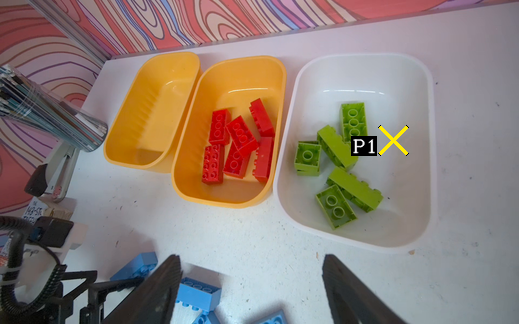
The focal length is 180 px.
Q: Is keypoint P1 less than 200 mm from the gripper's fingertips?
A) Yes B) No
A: B
